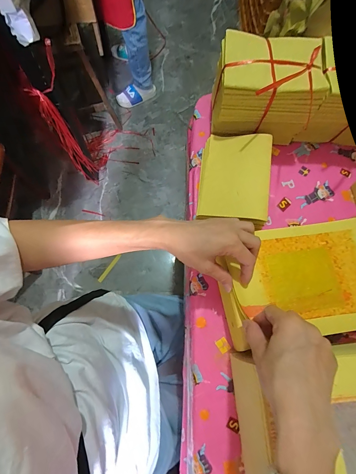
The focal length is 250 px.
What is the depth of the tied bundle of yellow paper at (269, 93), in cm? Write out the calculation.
Edges: (213, 87), (329, 87)
Physical size ~ 21.2 cm
Apparent size = 329 - 213 = 116 px
Distance = focal length * physical size / apparent size = 250 * 21.2 / 116 = 45.7 cm
